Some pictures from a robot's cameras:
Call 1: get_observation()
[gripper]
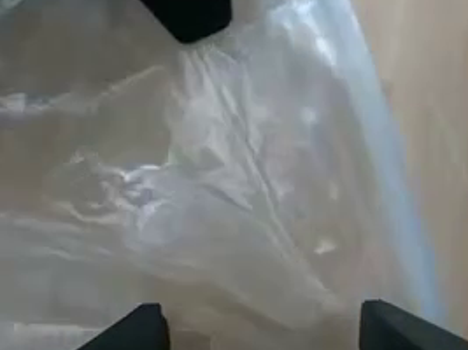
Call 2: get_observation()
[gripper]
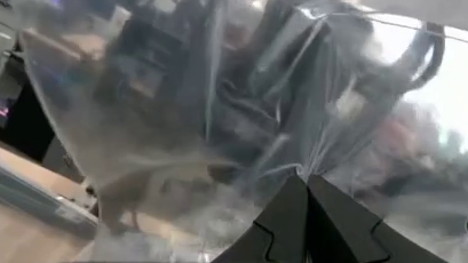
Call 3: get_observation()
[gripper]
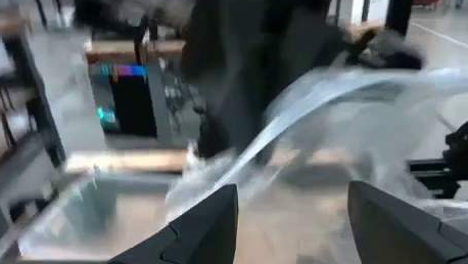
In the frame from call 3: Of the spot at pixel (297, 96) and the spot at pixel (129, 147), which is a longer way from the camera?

The spot at pixel (129, 147)

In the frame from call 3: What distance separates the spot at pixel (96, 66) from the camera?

2463 millimeters

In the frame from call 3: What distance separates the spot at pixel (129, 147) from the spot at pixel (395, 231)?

2626 millimeters

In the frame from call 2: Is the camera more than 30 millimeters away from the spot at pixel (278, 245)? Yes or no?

Yes

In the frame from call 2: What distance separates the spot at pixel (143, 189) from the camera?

198 millimeters

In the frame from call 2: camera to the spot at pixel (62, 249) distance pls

693 millimeters

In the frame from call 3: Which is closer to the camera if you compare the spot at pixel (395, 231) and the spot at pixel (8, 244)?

The spot at pixel (395, 231)

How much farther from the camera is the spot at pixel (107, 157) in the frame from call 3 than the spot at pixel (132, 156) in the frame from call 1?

832 millimeters

